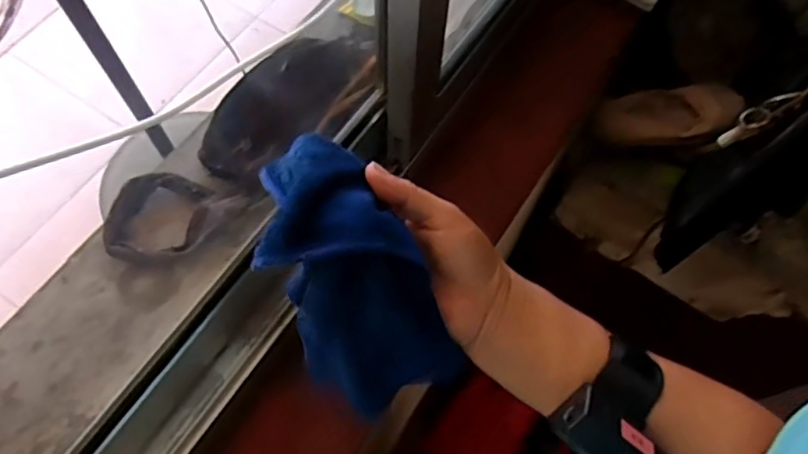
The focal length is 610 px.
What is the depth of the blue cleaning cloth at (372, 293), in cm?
36.2
